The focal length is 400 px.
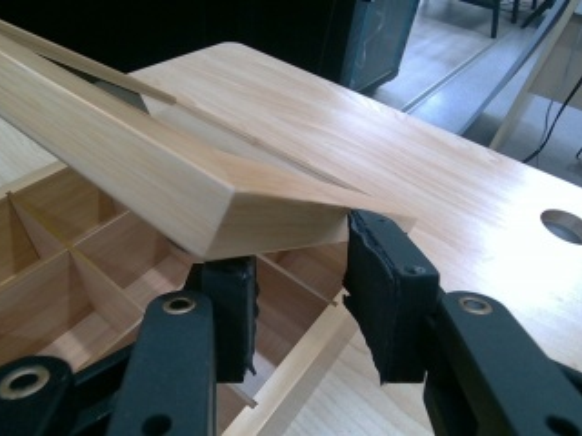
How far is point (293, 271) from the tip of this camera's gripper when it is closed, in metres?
0.21

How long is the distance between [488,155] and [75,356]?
18.90 inches

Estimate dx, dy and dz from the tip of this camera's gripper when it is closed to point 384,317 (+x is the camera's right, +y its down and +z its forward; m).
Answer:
(0.015, 0.013, -0.035)

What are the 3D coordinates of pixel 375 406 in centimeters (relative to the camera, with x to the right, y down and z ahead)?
(5.4, 12.0, 25.5)

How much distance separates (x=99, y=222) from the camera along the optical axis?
0.32 metres

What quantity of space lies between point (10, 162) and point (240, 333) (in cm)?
41.8

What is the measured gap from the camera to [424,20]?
3039 mm

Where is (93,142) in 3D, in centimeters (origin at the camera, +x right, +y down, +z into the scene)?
(-3.9, -1.5, 7.5)

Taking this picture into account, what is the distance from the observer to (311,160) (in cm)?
44.1

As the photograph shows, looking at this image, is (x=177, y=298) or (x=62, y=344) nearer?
(x=177, y=298)

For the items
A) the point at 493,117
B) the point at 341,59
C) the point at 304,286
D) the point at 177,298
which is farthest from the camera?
the point at 493,117

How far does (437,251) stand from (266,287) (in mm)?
186

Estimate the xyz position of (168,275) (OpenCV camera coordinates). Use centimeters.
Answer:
(-9.5, 4.4, 30.0)

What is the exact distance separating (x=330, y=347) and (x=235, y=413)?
69mm

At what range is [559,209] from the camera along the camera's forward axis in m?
0.43

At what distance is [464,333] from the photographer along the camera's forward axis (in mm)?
63

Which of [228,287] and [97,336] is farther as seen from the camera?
[97,336]

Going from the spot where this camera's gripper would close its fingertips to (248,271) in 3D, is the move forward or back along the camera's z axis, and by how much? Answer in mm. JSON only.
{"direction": "back", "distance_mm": 37}

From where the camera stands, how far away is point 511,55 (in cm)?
270.2

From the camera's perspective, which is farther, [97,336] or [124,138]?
[97,336]

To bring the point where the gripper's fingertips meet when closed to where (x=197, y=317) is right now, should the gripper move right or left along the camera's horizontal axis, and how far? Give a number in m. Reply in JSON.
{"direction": "left", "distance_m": 0.018}

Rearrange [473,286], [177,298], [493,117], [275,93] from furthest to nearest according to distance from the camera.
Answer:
1. [493,117]
2. [275,93]
3. [473,286]
4. [177,298]

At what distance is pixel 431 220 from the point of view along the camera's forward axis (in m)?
0.39

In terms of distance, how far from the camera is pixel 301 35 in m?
1.51

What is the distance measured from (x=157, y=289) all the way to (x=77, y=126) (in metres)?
0.23

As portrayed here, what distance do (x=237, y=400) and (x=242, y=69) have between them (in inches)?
20.14

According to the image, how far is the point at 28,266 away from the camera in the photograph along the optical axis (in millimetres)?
286
